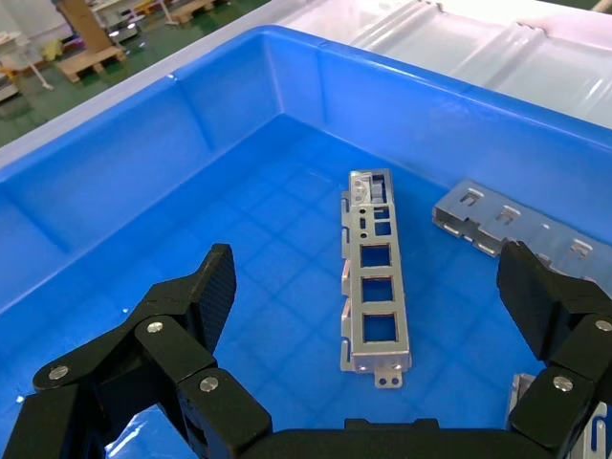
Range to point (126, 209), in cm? 30.0 centimetres.
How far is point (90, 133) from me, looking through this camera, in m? 0.260 metres.
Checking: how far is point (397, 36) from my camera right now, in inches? 17.1 inches.
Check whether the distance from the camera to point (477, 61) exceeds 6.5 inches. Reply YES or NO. YES.
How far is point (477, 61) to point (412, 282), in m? 0.261 metres.
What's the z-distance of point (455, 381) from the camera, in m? 0.190 metres.
